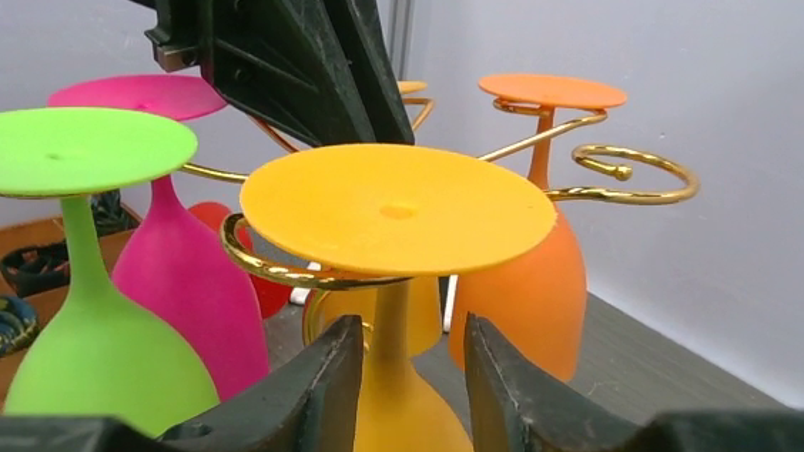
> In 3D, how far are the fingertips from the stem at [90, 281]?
That's about 4.7 inches.
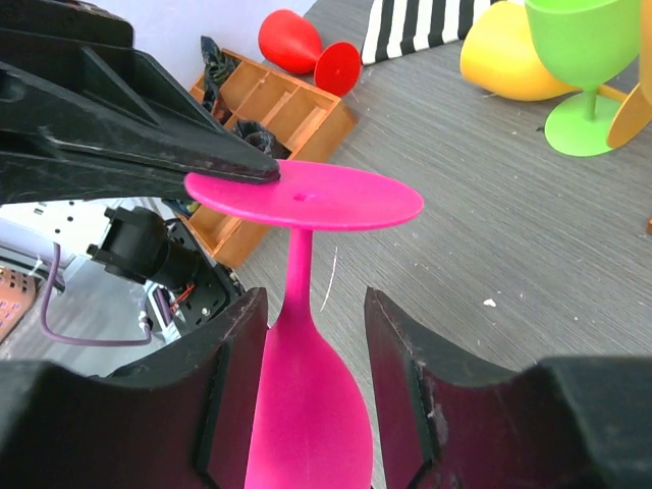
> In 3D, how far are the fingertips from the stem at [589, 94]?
That's about 13.5 inches.
